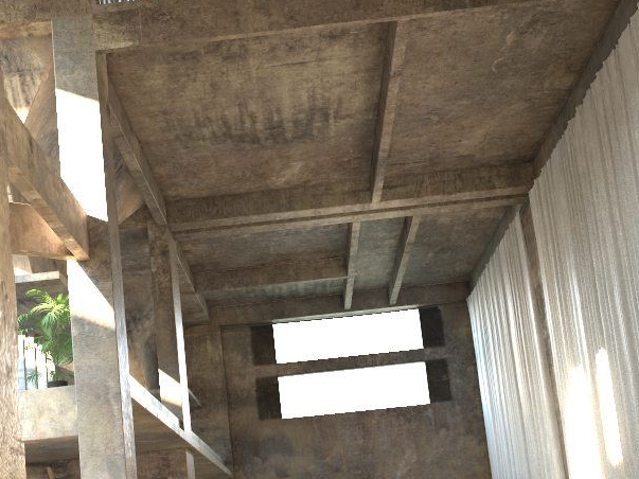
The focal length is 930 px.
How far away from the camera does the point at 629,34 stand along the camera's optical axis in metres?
14.8

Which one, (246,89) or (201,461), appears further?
(201,461)

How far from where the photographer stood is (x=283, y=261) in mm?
26005

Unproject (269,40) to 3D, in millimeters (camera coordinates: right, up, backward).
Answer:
(-793, 3056, -15399)

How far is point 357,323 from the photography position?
59.0 m

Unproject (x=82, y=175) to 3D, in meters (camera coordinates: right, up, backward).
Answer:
(-3.34, 0.89, -13.36)

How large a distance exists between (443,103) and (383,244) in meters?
7.89

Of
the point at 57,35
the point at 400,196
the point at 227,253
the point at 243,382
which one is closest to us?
the point at 57,35

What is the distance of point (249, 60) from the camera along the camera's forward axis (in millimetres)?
15894

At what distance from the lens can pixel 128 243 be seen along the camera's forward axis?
2168cm

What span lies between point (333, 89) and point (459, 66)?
219 cm

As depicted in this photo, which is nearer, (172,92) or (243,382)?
(172,92)

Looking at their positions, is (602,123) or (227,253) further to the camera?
(227,253)

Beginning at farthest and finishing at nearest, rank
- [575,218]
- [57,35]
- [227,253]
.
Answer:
[227,253] → [575,218] → [57,35]

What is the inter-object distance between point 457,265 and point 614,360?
12.2 metres

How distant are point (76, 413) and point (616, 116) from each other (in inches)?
376

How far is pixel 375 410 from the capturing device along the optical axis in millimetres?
28943

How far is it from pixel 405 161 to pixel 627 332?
22.6 ft

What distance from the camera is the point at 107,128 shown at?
553 inches

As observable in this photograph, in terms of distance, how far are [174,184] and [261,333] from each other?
10.4m

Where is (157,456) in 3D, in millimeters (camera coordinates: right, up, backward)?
(-3436, -4539, -19205)

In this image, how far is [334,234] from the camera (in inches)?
960

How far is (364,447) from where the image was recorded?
28.6 metres
